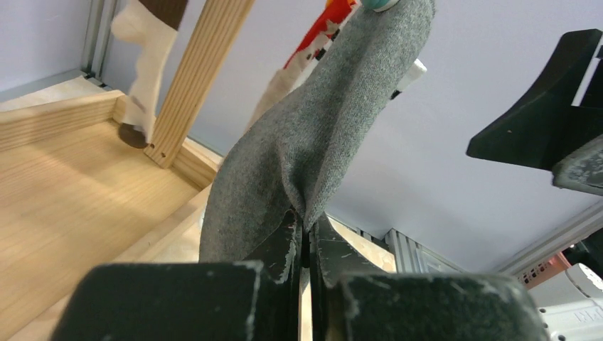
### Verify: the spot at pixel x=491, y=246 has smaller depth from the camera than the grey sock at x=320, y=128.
No

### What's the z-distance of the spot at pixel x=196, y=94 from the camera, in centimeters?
It's 41 centimeters away.

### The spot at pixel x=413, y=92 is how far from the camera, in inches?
The depth is 22 inches.

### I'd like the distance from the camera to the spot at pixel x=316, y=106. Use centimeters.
Roughly 12 centimeters.

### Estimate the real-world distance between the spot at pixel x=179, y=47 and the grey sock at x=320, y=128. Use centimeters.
Looks like 56 centimeters.

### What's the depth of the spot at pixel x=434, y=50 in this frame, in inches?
21 inches.

